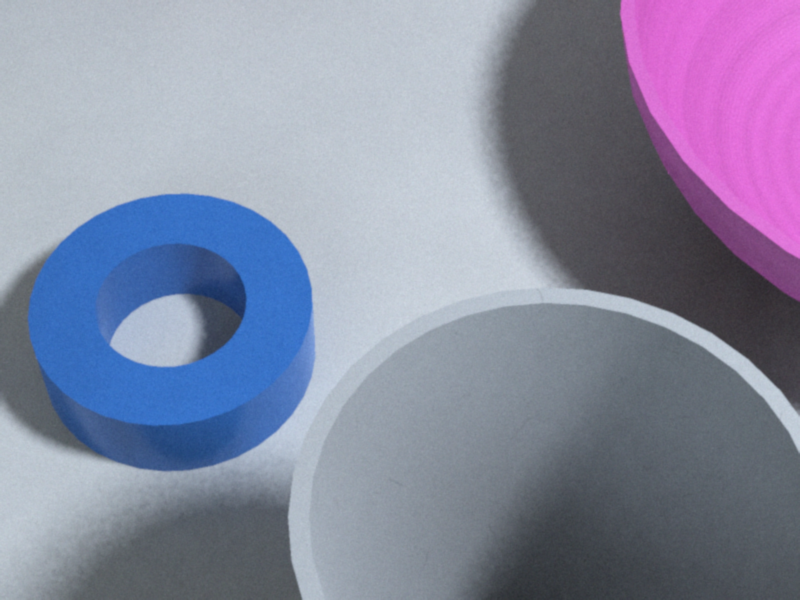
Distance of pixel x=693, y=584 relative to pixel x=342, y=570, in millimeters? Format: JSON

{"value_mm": 65}

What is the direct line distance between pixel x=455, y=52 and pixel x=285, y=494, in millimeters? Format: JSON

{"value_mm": 133}

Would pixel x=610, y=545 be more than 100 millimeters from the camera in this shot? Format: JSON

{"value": true}

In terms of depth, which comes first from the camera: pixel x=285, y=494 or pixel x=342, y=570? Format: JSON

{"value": "pixel x=342, y=570"}

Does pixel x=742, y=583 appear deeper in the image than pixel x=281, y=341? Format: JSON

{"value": false}

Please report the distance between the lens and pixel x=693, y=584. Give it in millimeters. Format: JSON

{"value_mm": 276}

